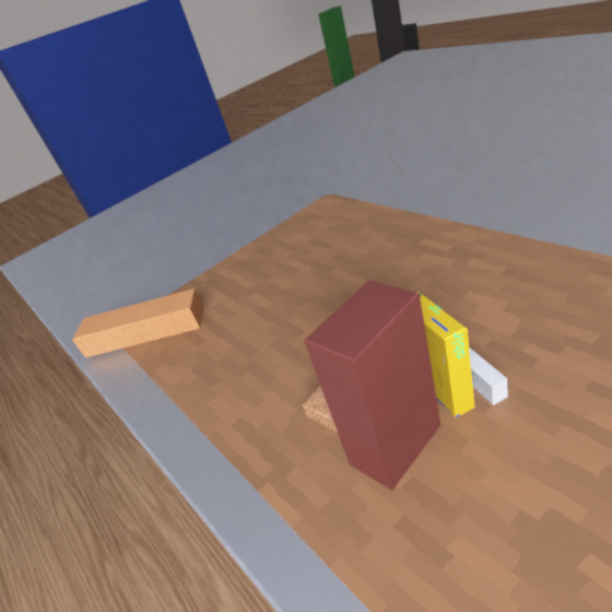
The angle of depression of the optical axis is 35°.
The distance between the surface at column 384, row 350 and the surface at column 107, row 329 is 315 millimeters.
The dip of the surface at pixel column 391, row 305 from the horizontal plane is 0°.
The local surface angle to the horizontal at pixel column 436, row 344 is 90°.
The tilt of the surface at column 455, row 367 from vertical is 0°.
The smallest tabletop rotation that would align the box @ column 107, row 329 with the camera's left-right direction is 3°.
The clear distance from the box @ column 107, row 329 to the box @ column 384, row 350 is 215 millimeters.
